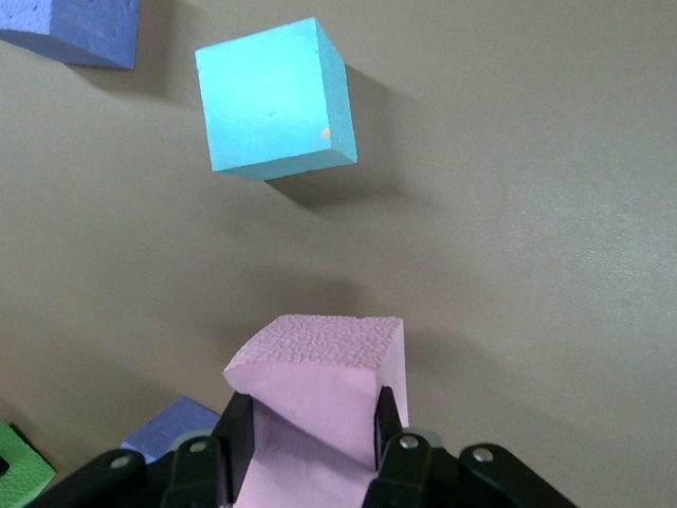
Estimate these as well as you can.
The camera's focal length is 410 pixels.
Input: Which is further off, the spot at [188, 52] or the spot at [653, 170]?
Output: The spot at [188, 52] is further away.
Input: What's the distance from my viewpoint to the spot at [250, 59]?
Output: The spot at [250, 59] sits about 18.8 cm away.
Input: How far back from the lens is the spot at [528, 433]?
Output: It's 23.5 cm away.
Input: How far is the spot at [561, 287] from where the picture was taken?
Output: Around 22.2 cm.
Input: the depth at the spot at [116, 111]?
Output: It's 27.3 cm away.
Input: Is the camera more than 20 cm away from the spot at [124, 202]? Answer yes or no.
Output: Yes
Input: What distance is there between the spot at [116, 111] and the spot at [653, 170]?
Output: I'd say 32.1 cm.
